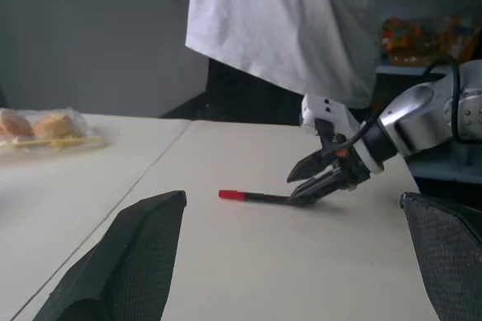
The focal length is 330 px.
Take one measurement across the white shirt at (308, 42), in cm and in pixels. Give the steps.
Real size ≈ 45.1 cm
Edges: (186, 42), (378, 42)
Size in pixels = 378 − 186 = 192 px
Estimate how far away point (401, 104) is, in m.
0.338
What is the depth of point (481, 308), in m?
0.066
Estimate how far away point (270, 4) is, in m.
0.686
